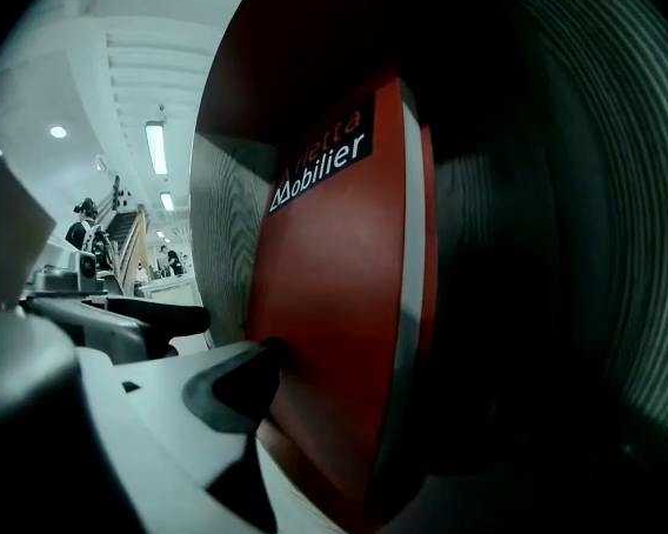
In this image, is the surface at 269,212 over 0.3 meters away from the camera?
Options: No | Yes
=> No
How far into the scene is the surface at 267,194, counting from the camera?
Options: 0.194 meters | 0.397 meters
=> 0.194 meters
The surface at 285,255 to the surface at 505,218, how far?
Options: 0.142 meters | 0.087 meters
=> 0.142 meters
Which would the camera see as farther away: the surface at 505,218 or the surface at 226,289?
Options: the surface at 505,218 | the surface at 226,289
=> the surface at 226,289
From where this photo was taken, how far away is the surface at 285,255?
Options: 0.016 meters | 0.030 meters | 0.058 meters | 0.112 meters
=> 0.112 meters
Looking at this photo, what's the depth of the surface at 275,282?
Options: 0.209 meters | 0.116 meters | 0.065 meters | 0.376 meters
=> 0.116 meters
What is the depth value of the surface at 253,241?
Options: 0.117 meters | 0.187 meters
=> 0.187 meters
